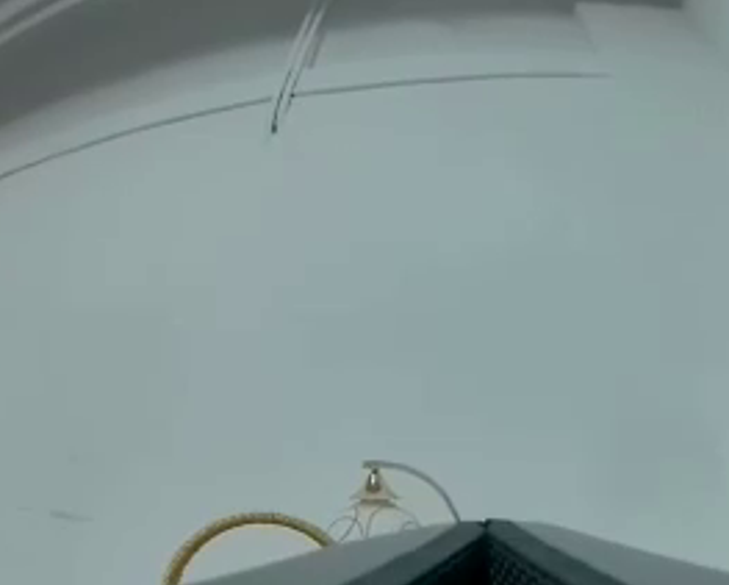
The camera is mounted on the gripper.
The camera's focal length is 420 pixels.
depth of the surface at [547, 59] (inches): 40.7
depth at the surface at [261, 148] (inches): 42.1
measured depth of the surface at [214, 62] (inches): 57.6
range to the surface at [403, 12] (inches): 54.5
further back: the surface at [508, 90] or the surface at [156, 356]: surface at [508, 90]
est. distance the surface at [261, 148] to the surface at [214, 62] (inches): 26.7
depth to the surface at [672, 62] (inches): 37.4
